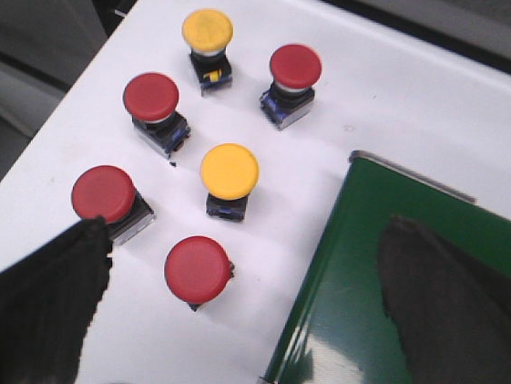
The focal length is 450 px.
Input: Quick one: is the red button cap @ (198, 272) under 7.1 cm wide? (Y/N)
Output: Y
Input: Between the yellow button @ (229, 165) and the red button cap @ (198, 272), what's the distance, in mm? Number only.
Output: 69
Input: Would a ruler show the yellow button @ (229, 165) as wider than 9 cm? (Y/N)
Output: N
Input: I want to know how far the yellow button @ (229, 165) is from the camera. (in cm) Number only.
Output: 28.9
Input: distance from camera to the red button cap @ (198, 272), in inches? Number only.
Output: 10.3
